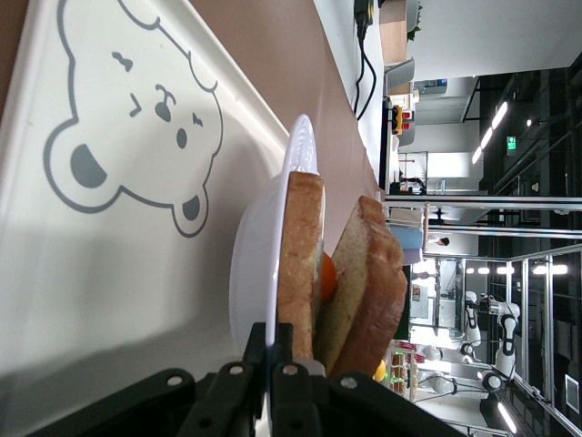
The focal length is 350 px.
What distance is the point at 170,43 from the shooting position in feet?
0.591

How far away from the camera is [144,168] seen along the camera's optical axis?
165 millimetres

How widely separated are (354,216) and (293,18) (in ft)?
0.824

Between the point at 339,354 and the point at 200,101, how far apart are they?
6.26 inches

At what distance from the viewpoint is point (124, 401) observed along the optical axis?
10.0 centimetres

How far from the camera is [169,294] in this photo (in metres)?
0.187

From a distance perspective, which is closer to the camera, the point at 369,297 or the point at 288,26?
the point at 369,297

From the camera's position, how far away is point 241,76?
0.755ft

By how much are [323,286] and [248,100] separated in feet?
0.482

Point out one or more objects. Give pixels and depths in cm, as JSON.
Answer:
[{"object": "tray", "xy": [110, 274], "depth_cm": 14.9}, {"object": "thin plate", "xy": [250, 264], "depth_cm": 17.1}]

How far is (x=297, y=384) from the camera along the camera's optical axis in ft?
0.363

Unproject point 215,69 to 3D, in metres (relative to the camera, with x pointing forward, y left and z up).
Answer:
(0.218, 0.049, 0.095)

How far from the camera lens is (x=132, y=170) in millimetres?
159

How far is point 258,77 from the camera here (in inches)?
11.34

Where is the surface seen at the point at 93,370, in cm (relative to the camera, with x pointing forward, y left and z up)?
(14.2, 8.1, -6.0)

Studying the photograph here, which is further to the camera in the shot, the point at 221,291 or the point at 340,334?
the point at 221,291

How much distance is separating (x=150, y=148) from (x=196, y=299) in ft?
0.304

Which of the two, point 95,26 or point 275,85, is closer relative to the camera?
point 95,26
